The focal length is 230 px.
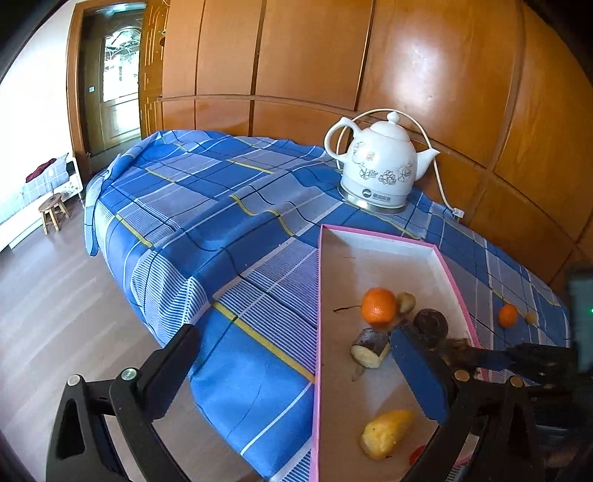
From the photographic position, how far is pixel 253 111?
682mm

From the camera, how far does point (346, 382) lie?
181 millimetres

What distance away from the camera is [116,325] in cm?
69.1

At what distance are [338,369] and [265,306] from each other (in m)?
0.097

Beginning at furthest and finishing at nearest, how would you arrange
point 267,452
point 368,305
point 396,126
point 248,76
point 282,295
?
point 248,76, point 396,126, point 282,295, point 368,305, point 267,452

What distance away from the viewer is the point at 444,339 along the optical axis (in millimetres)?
194

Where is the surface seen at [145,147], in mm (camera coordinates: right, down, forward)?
(-479, -358, 551)

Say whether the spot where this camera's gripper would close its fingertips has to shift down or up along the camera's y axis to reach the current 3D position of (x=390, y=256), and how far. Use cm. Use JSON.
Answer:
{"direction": "up", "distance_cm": 3.8}

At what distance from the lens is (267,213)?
1.081ft

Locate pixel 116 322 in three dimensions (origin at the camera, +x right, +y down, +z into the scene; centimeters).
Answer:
(-73.7, 26.1, 70.1)

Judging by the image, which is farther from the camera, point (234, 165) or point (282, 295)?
point (234, 165)

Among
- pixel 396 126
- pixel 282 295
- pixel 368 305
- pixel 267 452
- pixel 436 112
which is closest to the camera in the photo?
pixel 267 452

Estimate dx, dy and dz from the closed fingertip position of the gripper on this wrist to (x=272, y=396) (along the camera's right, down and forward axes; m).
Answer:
(-0.019, 0.085, 0.040)

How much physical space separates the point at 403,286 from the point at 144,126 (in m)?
2.797

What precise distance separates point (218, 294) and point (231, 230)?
93 mm

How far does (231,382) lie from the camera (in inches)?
7.21

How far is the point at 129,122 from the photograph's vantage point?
2.618m

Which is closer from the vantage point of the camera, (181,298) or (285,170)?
(181,298)

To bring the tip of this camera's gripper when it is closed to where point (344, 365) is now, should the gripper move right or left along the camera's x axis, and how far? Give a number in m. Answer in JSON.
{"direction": "right", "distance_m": 0.047}

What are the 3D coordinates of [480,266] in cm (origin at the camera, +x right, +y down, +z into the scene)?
(37.4, 1.6, 34.6)

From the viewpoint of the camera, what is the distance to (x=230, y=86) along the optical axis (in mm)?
657

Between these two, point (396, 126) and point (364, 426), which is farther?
point (396, 126)

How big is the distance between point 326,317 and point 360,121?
1.757 ft

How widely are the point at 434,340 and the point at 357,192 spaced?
12.26 inches

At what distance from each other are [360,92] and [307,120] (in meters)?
0.190

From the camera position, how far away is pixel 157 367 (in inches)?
2.65

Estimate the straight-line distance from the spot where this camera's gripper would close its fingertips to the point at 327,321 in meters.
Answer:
0.107
